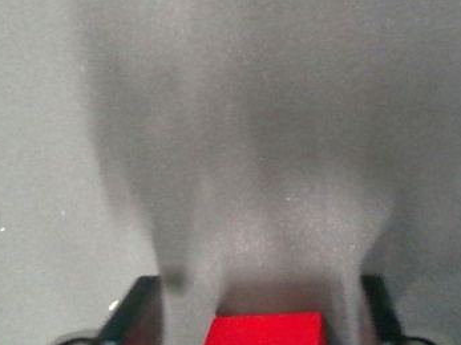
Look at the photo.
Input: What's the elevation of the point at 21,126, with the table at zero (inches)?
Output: 0.0 inches.
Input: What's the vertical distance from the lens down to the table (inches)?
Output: 5.1 inches.
